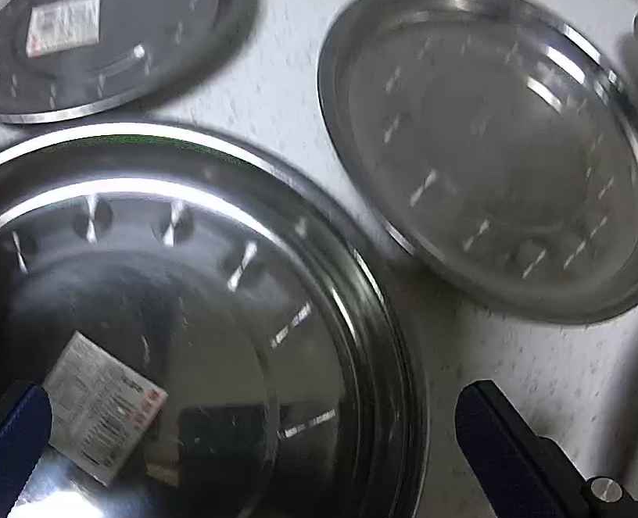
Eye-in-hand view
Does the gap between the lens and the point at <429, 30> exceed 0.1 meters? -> Yes
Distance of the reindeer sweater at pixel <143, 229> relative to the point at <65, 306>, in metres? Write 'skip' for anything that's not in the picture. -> skip
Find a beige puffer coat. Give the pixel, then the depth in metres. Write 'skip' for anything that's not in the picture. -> skip
